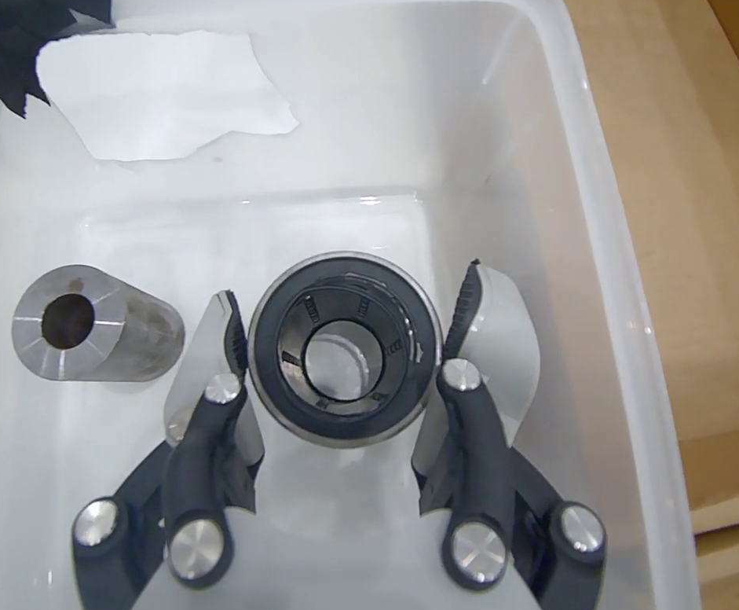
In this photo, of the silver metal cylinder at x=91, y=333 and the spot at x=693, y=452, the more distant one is the spot at x=693, y=452.
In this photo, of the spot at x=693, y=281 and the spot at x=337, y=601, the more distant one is the spot at x=693, y=281.
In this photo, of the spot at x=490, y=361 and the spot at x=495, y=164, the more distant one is the spot at x=495, y=164.
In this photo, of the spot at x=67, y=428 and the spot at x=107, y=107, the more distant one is the spot at x=67, y=428.
